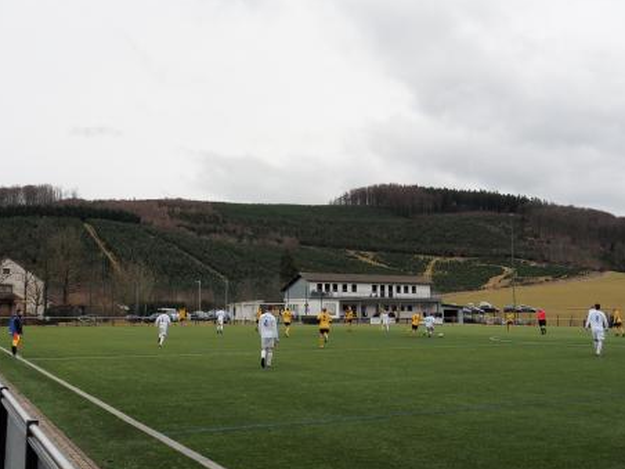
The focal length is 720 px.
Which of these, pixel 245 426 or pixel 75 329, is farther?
pixel 75 329

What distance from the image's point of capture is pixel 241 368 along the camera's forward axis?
67.3 feet

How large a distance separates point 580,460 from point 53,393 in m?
10.5

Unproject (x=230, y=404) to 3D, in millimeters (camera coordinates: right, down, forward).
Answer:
(-1502, 3099, 13172)

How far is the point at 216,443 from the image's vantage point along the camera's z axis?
9.53 meters

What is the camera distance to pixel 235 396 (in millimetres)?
14323

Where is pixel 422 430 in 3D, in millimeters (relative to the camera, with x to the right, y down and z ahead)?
(1573, 2823, 10561)

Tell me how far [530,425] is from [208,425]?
192 inches

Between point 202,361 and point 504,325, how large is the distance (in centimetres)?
5118

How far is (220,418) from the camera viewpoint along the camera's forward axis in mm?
11604

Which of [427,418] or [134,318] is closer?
[427,418]

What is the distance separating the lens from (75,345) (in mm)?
32717

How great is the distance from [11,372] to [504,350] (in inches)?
740

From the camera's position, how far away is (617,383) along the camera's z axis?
17145 mm

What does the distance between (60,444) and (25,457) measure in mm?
4720

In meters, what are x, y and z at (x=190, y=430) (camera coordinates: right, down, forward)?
(-1.78, 2.85, 10.46)

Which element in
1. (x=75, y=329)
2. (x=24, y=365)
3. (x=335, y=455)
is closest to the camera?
(x=335, y=455)

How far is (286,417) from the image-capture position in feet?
38.6

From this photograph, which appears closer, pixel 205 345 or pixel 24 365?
pixel 24 365

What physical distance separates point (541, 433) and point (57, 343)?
28.3 m

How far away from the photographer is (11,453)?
19.7 ft

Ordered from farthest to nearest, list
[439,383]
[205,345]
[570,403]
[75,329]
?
[75,329] → [205,345] → [439,383] → [570,403]

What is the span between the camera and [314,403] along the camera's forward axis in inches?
531
